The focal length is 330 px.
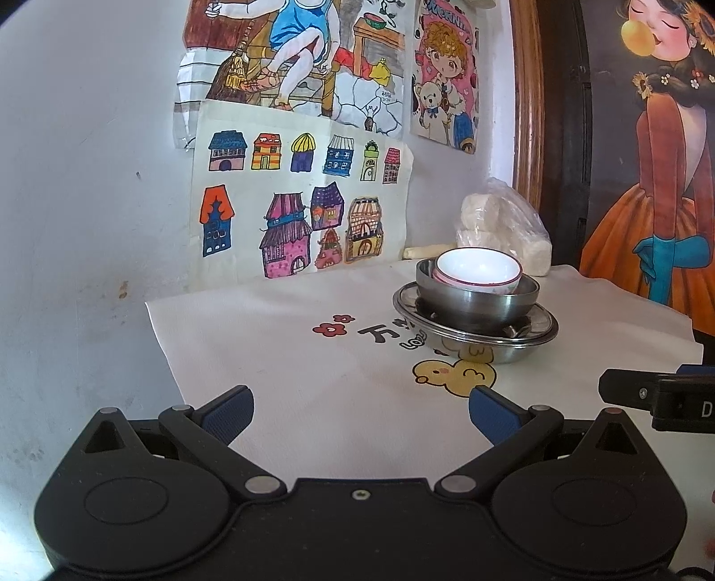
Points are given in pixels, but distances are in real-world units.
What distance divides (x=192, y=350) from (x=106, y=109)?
26.4 cm

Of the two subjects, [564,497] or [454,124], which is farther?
[454,124]

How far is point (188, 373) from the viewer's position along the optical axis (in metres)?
0.226

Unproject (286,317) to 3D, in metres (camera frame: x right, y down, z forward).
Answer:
(-0.075, 0.009, 0.333)

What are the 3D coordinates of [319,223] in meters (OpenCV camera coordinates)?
(-0.057, -0.118, 0.451)

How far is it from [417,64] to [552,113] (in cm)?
52.4

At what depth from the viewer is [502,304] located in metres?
0.265

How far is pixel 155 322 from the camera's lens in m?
0.283

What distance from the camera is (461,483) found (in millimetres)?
58

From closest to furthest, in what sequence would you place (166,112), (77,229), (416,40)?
(77,229) → (166,112) → (416,40)

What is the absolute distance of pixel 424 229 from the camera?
628 mm

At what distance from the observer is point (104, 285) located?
0.276 metres

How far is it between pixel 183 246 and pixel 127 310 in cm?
9.7

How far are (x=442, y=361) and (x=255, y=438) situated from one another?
16.3 centimetres

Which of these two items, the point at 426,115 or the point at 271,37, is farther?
the point at 426,115

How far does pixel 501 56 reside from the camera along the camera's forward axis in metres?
0.625

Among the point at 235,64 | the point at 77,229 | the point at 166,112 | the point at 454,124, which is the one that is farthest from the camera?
the point at 454,124

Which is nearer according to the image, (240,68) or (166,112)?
(166,112)

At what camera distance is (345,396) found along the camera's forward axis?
0.716 ft

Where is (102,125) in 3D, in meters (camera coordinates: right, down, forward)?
(-0.258, -0.182, 0.220)

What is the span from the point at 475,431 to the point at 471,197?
19.49 inches

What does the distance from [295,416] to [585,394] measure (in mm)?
224

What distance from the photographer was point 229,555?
1.52 inches
